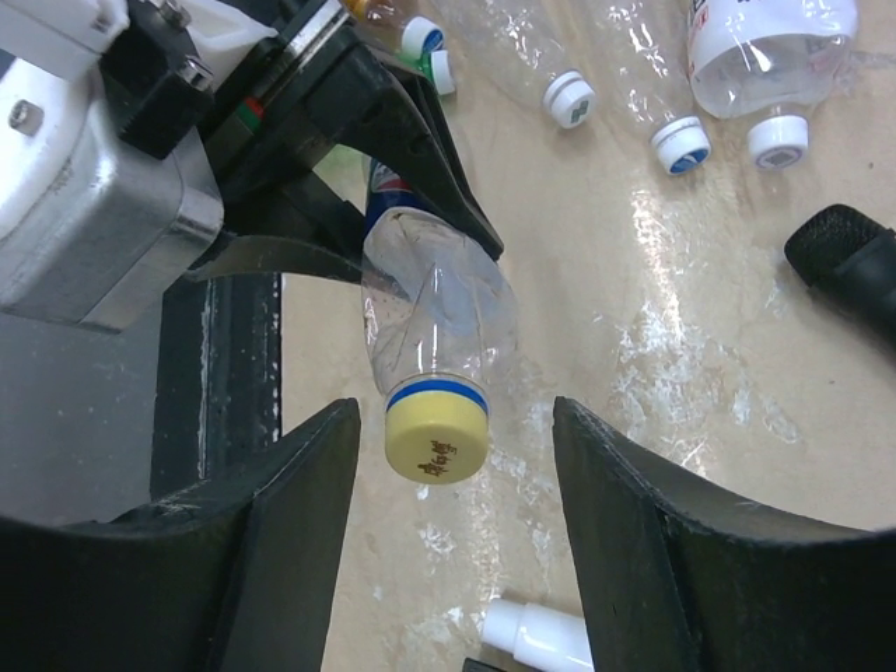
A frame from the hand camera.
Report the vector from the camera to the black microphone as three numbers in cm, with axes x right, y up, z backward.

(20.1, 4.8, -28.6)

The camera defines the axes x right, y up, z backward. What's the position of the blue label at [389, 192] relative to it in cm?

(-2.8, 6.1, -21.9)

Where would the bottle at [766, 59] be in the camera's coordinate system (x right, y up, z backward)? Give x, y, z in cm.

(17.4, 16.1, -30.8)

